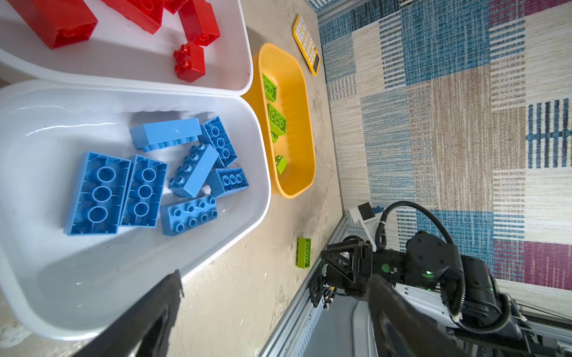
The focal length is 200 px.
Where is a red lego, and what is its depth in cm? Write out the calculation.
Pixel: (195, 12)
Endpoints: (183, 27), (215, 17)
Size in pixels = sqrt((215 - 183)**2 + (27 - 17)**2) = 34 px
True size ~ 4.3 cm
Distance from the camera = focal length * true size / size in pixels = 200 * 4.3 / 34 = 25.3 cm
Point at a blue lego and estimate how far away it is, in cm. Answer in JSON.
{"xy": [94, 213], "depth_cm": 16.8}
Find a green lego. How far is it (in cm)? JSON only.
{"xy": [304, 242], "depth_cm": 48.3}
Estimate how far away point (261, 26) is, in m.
0.420
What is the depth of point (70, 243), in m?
0.169
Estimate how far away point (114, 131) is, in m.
0.198
